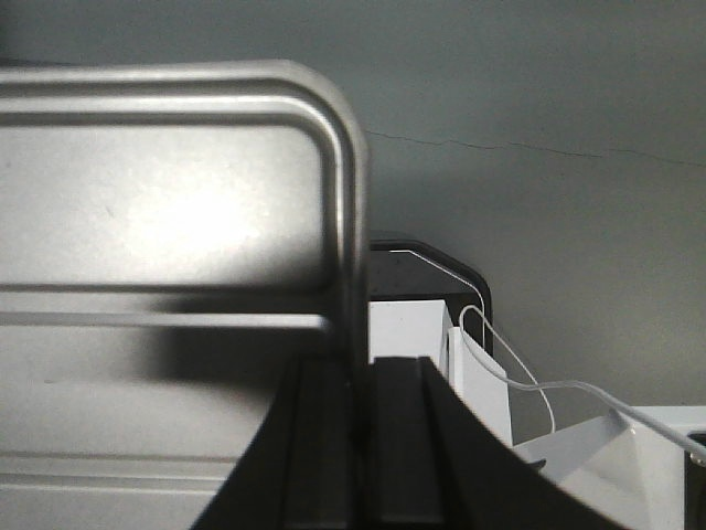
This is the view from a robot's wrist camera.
delta depth the spot at pixel (x=640, y=417) vs the spot at pixel (x=209, y=142)? -> Roughly 29.2 cm.
The spot at pixel (x=316, y=304) further away than the spot at pixel (x=407, y=404)? -> Yes.
Depth check: is the spot at pixel (x=469, y=226) in front of the spot at pixel (x=177, y=410) from the camera's point of view? -> No.
